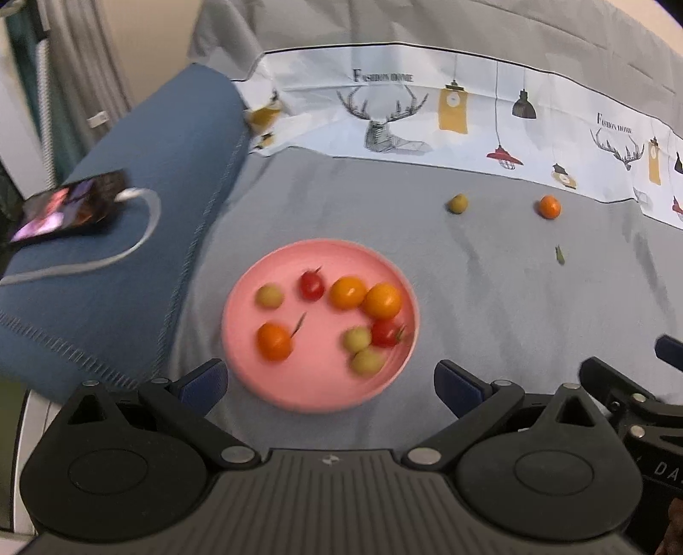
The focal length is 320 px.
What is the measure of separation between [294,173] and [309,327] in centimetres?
27.2

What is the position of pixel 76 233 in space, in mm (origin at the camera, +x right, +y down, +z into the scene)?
(-232, -47, 214)

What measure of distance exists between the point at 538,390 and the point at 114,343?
41.4 cm

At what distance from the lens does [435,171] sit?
0.492 metres

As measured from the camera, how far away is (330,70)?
0.531 meters

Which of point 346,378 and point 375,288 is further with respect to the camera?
point 375,288

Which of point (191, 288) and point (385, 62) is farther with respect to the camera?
point (385, 62)

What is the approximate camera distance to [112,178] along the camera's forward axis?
0.241 meters

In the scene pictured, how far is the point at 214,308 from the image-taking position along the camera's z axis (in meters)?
0.323

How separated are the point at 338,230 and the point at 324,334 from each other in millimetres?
155

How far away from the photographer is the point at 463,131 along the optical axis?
0.550 meters

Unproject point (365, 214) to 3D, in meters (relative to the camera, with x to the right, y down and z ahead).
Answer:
(0.045, -0.099, 0.436)

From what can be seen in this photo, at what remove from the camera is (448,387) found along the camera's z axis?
4.81 inches

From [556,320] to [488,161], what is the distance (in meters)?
0.328

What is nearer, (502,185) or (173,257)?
(173,257)

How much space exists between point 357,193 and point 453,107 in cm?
32.2

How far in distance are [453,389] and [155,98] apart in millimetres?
561

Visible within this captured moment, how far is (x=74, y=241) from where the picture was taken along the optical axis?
21.3 cm

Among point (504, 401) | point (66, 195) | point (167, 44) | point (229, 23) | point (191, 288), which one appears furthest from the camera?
point (167, 44)

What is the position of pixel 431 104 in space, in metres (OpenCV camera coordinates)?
(0.201, -0.369, 0.550)

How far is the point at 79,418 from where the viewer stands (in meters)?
0.065

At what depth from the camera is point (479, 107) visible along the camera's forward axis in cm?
53.8

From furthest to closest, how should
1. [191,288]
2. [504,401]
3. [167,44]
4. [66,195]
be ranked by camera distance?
[167,44]
[191,288]
[66,195]
[504,401]
